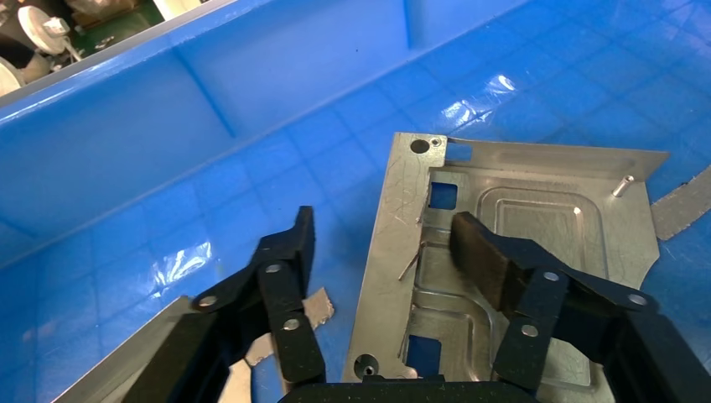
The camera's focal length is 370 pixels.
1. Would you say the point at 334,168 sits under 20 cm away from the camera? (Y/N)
N
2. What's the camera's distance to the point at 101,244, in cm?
Looks like 25.2 cm.
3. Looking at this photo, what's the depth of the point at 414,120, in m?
It's 0.260 m away.
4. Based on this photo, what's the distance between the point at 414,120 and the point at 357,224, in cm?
Roughly 9.1 cm.
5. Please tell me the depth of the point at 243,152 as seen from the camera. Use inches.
10.8 in or so.
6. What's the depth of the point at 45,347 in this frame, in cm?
The point at 45,347 sits about 21.7 cm away.
